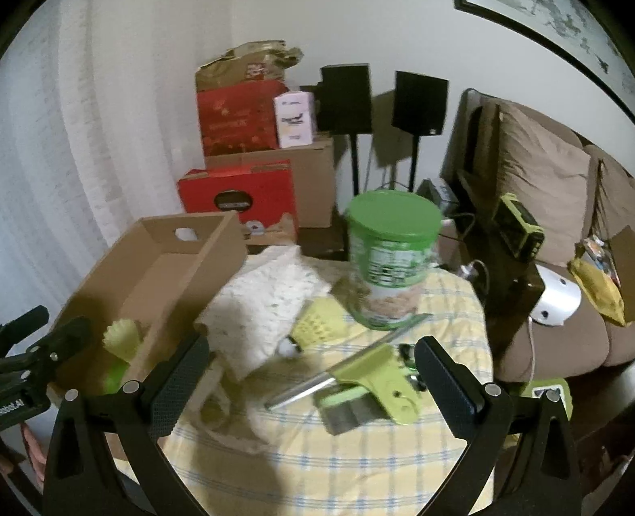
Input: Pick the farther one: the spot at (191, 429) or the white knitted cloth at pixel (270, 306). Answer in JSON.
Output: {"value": "white knitted cloth at pixel (270, 306)"}
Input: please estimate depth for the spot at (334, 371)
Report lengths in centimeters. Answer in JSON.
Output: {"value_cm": 25.4}
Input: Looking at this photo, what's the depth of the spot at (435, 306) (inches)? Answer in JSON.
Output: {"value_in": 12.8}
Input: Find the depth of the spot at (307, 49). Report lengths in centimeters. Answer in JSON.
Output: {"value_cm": 69.9}
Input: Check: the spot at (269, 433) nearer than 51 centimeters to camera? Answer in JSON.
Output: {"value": true}
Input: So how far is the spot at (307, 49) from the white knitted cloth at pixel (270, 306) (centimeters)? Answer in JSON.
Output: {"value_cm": 93.8}
